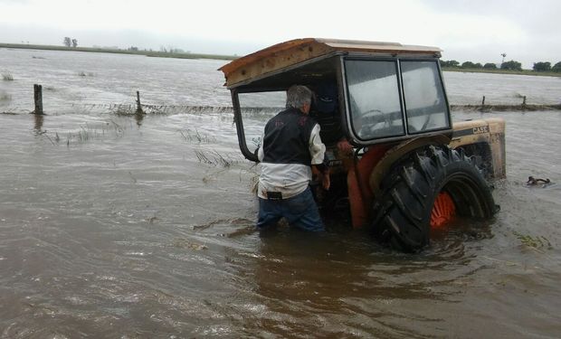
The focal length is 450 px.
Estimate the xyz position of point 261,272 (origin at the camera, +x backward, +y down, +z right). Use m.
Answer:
(-3.71, 0.86, -0.15)

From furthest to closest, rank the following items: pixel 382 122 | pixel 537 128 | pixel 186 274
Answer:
pixel 537 128
pixel 382 122
pixel 186 274

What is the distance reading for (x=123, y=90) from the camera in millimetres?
26750

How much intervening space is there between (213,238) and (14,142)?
6.75m

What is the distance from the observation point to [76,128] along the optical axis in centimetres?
1178

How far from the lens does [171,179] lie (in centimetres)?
702

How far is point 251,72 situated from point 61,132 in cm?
824

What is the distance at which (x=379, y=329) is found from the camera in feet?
9.41

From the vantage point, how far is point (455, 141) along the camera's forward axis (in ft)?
18.9

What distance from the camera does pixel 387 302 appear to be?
128 inches

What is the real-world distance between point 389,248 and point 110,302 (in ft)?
8.16

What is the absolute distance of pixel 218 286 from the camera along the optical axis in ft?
11.2

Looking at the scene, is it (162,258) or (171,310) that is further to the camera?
(162,258)

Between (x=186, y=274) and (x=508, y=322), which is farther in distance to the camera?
(x=186, y=274)

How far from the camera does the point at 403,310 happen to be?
315 cm

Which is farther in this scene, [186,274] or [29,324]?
[186,274]

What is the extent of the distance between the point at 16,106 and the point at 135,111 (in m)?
4.29

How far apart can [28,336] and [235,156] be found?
7.04 meters

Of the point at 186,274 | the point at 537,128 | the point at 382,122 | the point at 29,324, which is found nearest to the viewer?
the point at 29,324

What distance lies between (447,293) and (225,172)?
199 inches

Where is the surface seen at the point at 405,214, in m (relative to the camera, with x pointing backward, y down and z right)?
(-3.95, 0.40, 1.11)

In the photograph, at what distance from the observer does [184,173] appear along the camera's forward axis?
7539mm

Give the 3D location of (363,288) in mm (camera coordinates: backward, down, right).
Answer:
(-3496, 933, 647)
